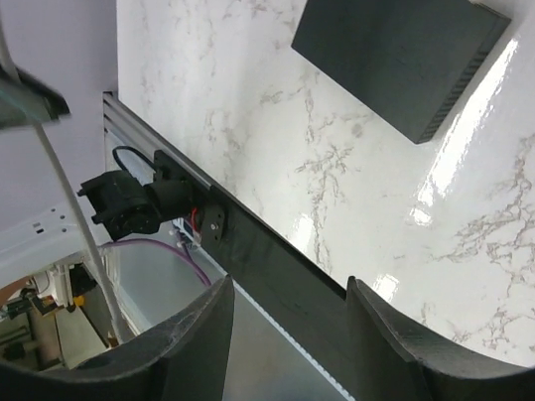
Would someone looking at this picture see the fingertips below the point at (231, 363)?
no

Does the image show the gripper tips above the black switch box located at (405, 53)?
no

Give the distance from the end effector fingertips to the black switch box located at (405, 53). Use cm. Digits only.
23.0

